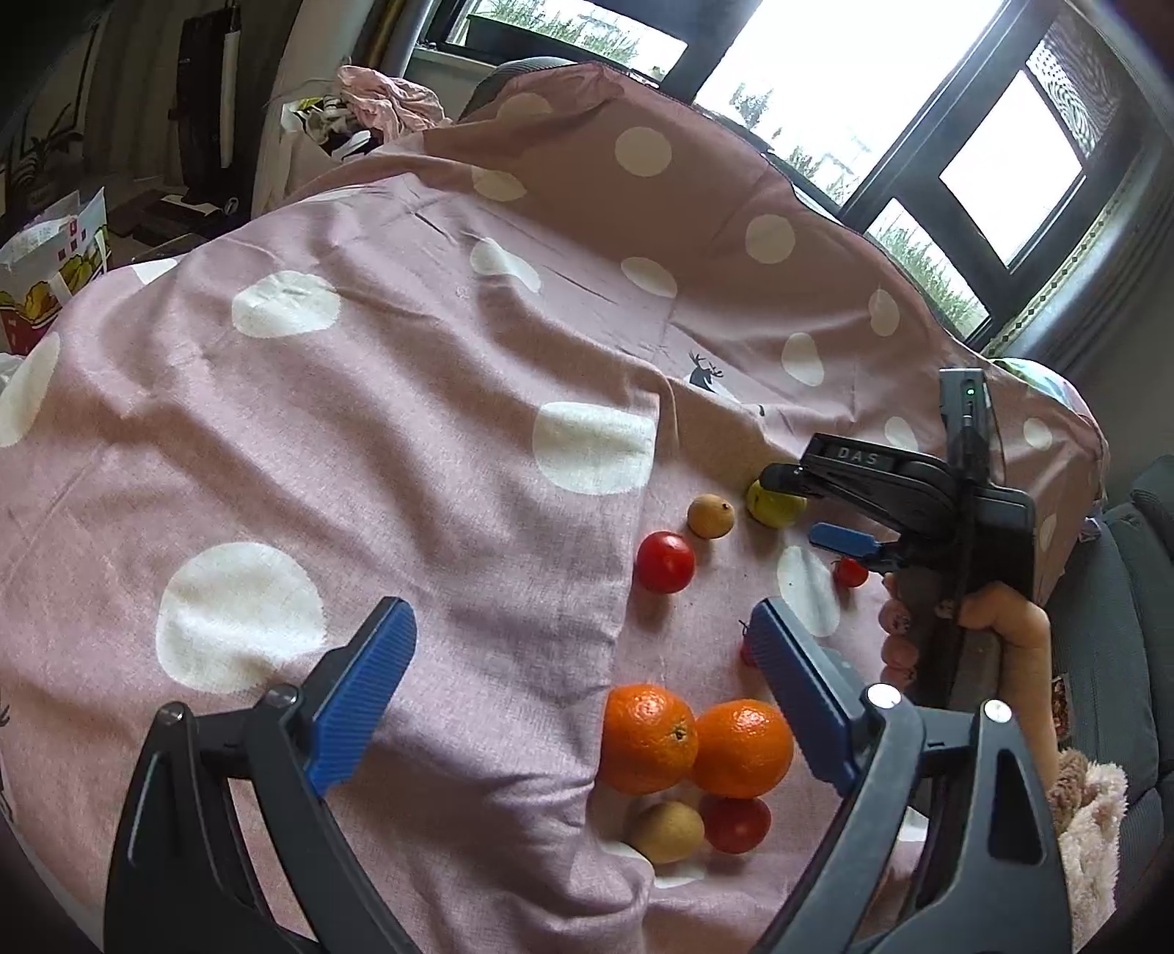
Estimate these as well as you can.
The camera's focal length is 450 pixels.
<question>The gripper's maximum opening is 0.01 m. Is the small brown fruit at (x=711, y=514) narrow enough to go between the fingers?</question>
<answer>No</answer>
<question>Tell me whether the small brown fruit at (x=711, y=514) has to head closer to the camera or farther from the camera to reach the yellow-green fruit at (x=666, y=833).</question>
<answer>Closer</answer>
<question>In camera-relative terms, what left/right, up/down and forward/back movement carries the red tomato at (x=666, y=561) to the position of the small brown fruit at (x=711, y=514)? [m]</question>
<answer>Right 0.032 m / up 0.019 m / forward 0.037 m</answer>
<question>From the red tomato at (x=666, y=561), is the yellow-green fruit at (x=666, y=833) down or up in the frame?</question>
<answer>Down</answer>
